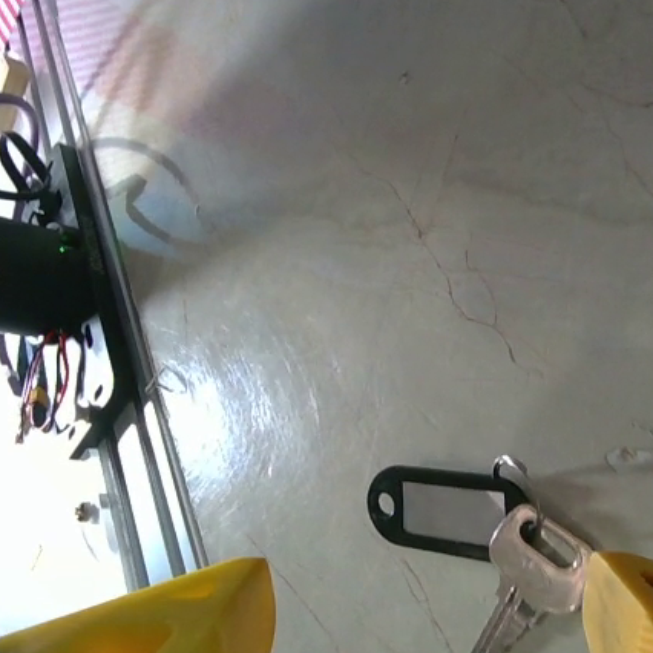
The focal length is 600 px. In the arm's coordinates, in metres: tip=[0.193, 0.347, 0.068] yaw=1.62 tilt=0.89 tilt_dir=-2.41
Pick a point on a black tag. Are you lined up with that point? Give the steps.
Black tag: pixel (433, 511)
Spot straight below the gripper: (583, 551)
Gap right in the image ≈ -0.043 m
Gap up in the image ≈ 0.008 m
Image right, in the arm's axes = (cos(yaw), sin(yaw)) = (cos(1.62), sin(1.62)) = (-0.049, 0.999)
Image up, in the arm's axes = (-sin(yaw), cos(yaw)) = (-0.999, -0.049)
Move = gap right × image right + gap up × image up = -0.043 × (-0.049, 0.999) + 0.008 × (-0.999, -0.049) = (-0.006, -0.043) m
New position = tip + move = (0.193, 0.347) + (-0.006, -0.043) = (0.187, 0.304) m
Length of the move = √((-0.006)² + (-0.043)²) = 0.043 m
Lined up (within 0.02 m)? 0.043 ≥ 0.02, so no
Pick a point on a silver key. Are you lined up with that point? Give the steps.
Silver key: pixel (525, 593)
Spot straight below the gripper: (583, 551)
Gap right in the image ≈ -0.016 m
Gap up in the image ≈ -0.010 m
Image right, in the arm's axes = (cos(yaw), sin(yaw)) = (cos(1.62), sin(1.62)) = (-0.049, 0.999)
Image up, in the arm's axes = (-sin(yaw), cos(yaw)) = (-0.999, -0.049)
Move = gap right × image right + gap up × image up = -0.016 × (-0.049, 0.999) + (-0.010) × (-0.999, -0.049) = (0.011, -0.015) m
New position = tip + move = (0.193, 0.347) + (0.011, -0.015) = (0.204, 0.332) m
Length of the move = √(0.011² + (-0.015)²) = 0.019 m
Lined up (within 0.02 m)? 0.019 < 0.02, so yes
